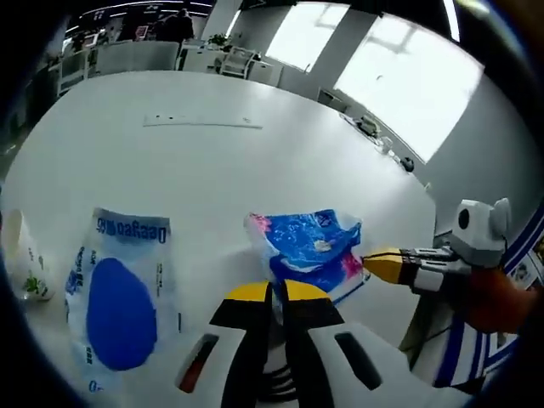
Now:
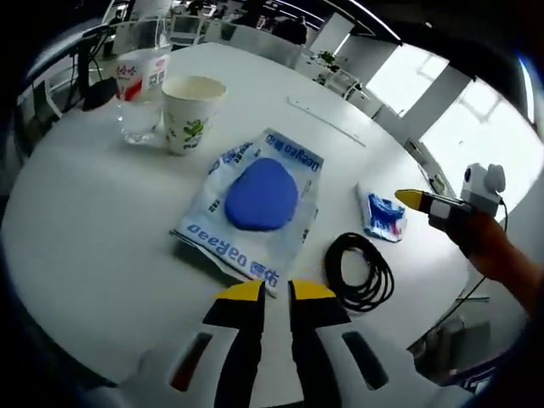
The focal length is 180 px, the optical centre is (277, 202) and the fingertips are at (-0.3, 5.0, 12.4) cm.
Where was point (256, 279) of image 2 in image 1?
out of view
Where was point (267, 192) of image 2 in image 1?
[116, 315]
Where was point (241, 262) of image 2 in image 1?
out of view
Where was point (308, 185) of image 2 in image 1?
[160, 274]
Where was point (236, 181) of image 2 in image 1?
[88, 315]
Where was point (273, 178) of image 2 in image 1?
[116, 286]
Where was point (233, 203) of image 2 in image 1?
[97, 345]
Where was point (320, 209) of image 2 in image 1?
[187, 304]
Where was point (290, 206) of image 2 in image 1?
[150, 317]
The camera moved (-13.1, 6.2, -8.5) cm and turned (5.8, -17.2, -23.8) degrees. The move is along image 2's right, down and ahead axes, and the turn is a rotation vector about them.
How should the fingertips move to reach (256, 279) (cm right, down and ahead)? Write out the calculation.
Match in image 1: out of view, so can't triangulate
Depth ~ 13.5 cm
Right of the camera ~ -1.6 cm
Down from the camera ~ 6.3 cm
Offset = (right, down, depth) - fingertips = (-1.6, 6.3, 13.5) - (-0.3, 5.0, 12.4) = (-1.3, 1.3, 1.1) cm
Would closing now pinch that exact spot? maybe
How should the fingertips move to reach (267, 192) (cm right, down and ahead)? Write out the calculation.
Match in image 1: (116, 315)
Lens distortion: too large to triangulate
Depth ~ 20.2 cm
Right of the camera = (x - centre x) * depth / focal length = (267 - 277) * 20.2 / 180 = -1.1 cm
Down from the camera = (y - centre y) * depth / focal length = (192 - 202) * 20.2 / 180 = -1.1 cm
Offset = (right, down, depth) - fingertips = (-1.1, -1.1, 20.2) - (-0.3, 5.0, 12.4) = (-0.8, -6.1, 7.8) cm
Would closing now pinch that exact spot? no
